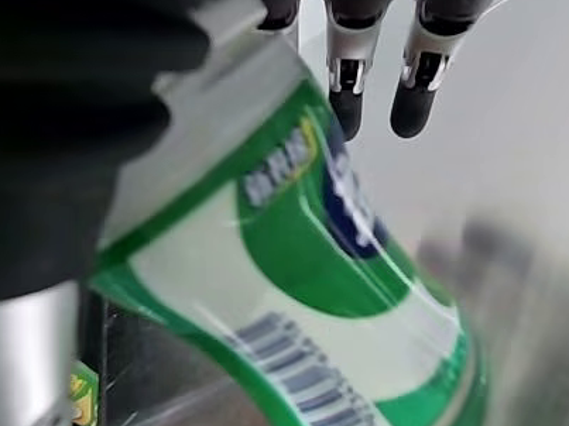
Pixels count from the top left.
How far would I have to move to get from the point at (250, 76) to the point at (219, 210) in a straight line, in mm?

~25 mm

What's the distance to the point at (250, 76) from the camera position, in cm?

~7.9 cm

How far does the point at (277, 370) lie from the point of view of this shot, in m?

~0.095 m

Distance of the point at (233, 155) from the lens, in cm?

~8.0 cm

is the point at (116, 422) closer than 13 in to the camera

yes

